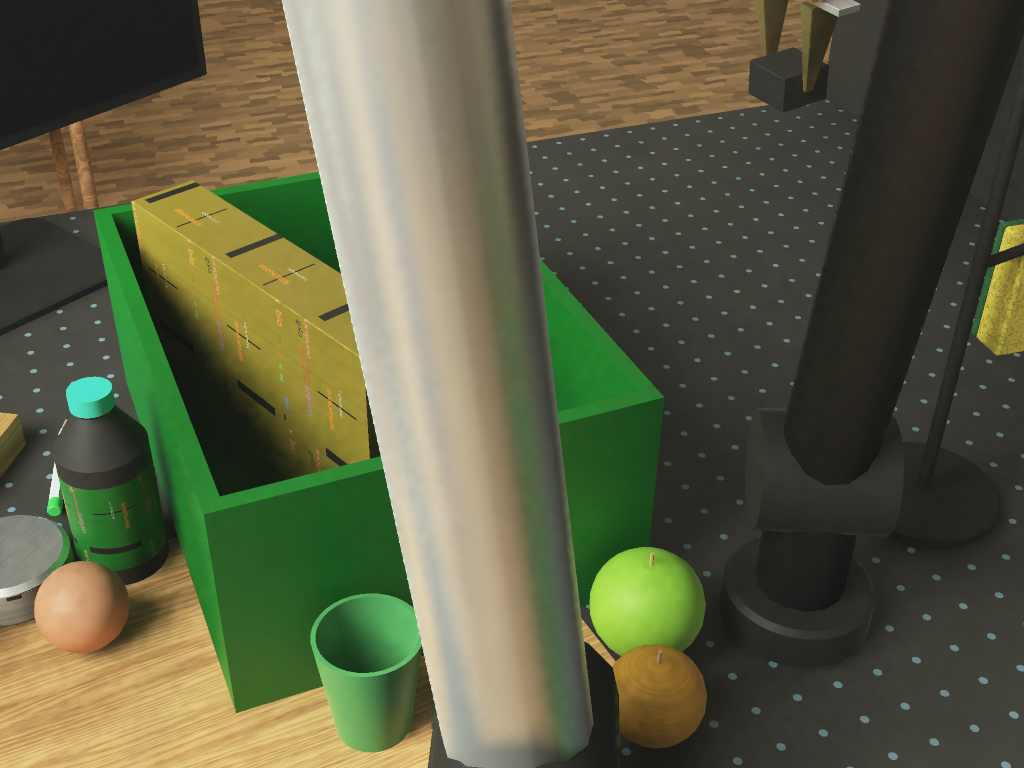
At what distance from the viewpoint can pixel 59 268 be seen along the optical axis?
127.8 cm

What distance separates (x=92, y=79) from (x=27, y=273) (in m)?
0.20

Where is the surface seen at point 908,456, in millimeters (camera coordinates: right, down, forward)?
(321, 59, 1047)

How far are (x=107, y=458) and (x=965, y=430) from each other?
0.70 meters

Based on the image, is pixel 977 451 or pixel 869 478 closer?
pixel 869 478

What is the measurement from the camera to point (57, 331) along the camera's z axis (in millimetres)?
1204

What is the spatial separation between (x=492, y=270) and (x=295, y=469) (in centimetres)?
52.0

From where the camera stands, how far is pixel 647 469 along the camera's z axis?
87.0cm

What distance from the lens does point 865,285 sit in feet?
2.23

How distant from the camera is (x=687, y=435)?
1.09 metres

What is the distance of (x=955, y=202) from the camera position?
2.094ft

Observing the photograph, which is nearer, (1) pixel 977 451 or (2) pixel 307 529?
(2) pixel 307 529

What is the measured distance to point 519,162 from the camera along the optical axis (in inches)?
18.64

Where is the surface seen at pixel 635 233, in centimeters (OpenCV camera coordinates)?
(13.1, -16.0, 137.5)

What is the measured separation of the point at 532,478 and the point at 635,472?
33.6 cm

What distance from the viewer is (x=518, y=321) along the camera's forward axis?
1.638 ft

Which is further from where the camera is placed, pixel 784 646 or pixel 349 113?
pixel 784 646
